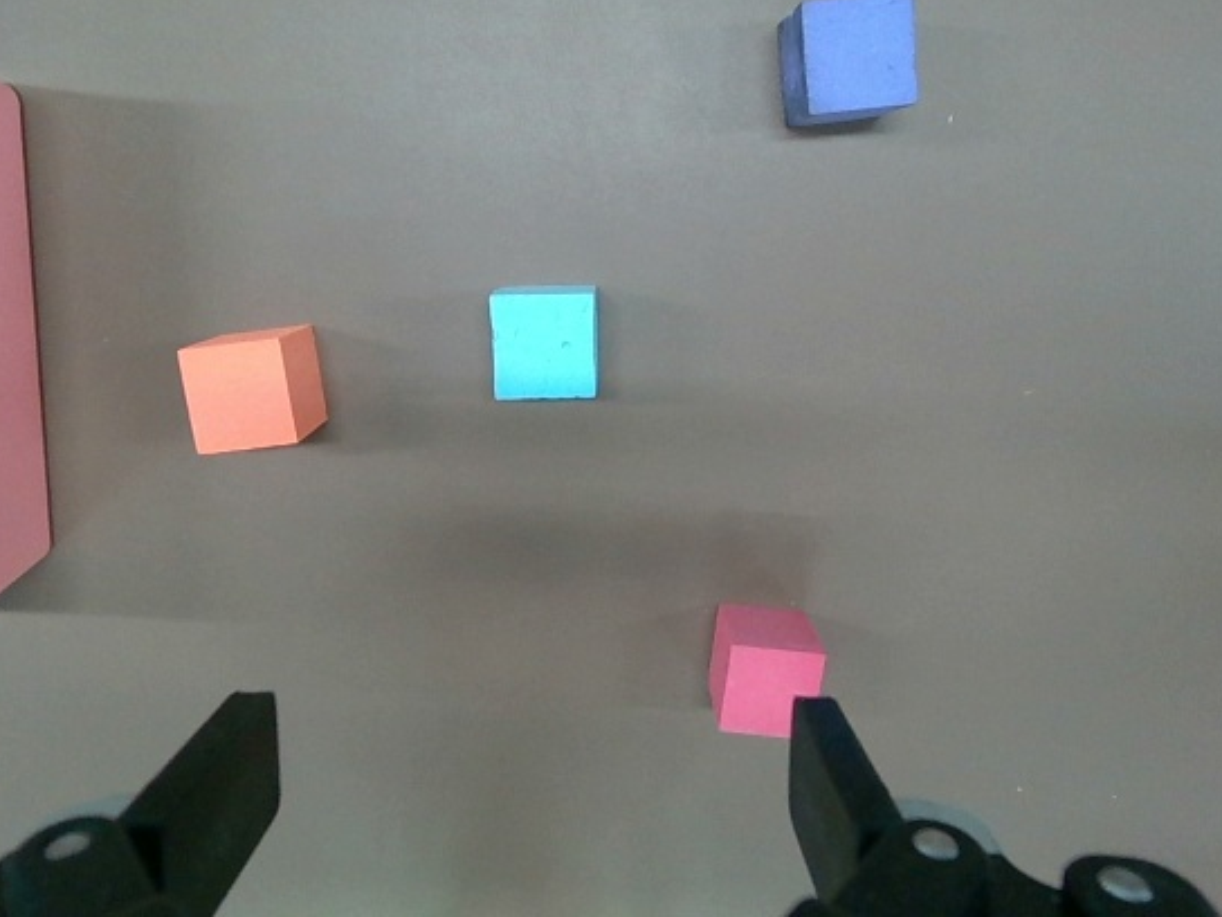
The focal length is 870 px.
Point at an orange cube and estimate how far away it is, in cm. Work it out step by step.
Position in the image: (250, 383)
Edge pixels: (187, 400), (320, 379)
Size in pixels = √((320 - 187)² + (400 - 379)²) = 135 px
Real size ≈ 7.7 cm
Distance from the camera = focal length × real size / size in pixels = 870 × 7.7 / 135 = 49.6 cm
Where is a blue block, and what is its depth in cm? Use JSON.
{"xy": [847, 50], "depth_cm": 46.0}
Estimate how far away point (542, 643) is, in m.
0.589
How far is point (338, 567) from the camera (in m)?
0.579
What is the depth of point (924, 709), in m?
0.597
